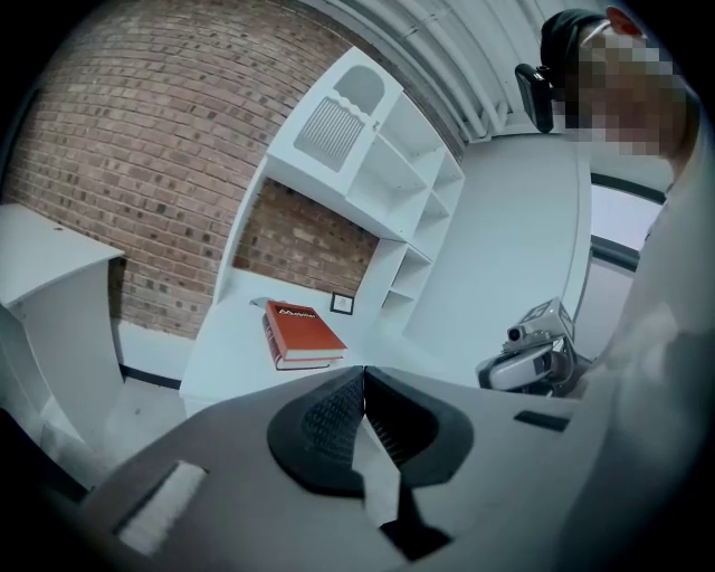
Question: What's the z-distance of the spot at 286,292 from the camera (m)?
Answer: 0.799 m, roughly.

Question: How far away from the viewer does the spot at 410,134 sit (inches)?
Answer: Close to 30.0 in.

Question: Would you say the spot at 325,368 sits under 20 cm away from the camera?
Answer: No

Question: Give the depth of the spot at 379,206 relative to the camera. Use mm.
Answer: Roughly 938 mm.

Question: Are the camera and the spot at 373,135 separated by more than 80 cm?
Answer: No

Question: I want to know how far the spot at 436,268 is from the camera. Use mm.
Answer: I'd estimate 1333 mm.

